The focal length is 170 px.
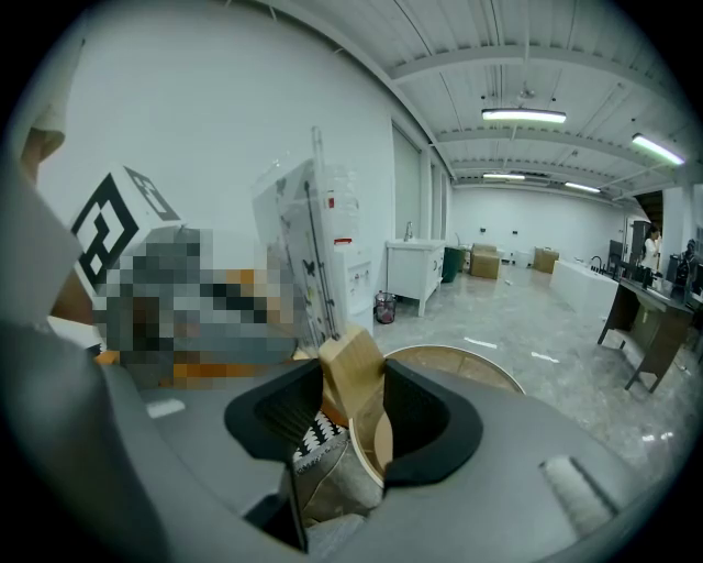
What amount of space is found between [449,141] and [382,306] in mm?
3353

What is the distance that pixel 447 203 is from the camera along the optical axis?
430.9 centimetres

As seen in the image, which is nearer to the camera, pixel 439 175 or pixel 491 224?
pixel 439 175

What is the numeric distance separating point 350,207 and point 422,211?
283.3 centimetres

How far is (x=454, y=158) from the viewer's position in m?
3.421

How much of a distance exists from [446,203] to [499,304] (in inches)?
140.25

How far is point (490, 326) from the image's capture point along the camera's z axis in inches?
54.60

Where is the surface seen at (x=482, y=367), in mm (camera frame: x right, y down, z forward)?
(522, 359, 520)

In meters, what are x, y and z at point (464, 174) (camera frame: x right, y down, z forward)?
(3.559, -3.364, 4.218)

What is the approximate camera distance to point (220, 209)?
2.024 ft

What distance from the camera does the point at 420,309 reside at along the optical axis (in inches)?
67.56

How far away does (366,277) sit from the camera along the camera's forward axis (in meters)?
1.044

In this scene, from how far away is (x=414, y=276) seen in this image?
1.678m

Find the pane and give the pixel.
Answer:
(299, 247)

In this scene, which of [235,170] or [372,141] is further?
[372,141]

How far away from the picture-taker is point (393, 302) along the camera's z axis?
160.7cm

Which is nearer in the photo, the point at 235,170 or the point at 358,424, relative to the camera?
the point at 358,424

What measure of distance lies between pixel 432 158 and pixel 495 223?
303.7 centimetres
